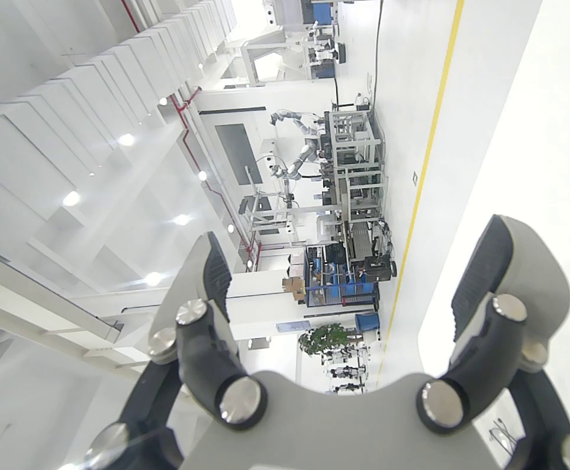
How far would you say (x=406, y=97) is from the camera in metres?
2.498

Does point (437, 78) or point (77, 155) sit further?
point (77, 155)

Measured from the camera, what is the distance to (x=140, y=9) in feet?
15.993

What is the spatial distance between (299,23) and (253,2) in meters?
1.179

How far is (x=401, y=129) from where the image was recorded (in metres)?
2.847

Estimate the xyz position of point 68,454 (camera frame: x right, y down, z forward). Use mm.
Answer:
(-3404, 3571, 5553)

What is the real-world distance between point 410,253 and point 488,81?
2.167 m

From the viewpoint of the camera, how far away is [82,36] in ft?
14.334

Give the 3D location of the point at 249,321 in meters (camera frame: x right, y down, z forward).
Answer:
(-0.673, 1.854, 6.199)

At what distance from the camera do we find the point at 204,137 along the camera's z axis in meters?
6.739

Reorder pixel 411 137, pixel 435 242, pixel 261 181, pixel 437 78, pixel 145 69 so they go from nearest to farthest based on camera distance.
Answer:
pixel 437 78
pixel 435 242
pixel 411 137
pixel 145 69
pixel 261 181

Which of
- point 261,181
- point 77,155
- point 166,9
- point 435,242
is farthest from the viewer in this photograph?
point 261,181

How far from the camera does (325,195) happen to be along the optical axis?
444.8 cm

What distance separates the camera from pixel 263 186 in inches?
284.05

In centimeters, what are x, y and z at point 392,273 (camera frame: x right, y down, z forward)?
(172.7, 61.9, 400.4)

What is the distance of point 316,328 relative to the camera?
6249 mm

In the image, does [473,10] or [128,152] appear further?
[128,152]

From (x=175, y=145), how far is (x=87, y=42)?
2110 mm

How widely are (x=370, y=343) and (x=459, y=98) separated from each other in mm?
5839

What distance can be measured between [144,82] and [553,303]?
552.9 centimetres

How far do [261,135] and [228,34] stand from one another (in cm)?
230.7

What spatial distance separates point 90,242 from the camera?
486.2 cm

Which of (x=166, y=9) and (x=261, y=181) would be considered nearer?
(x=166, y=9)
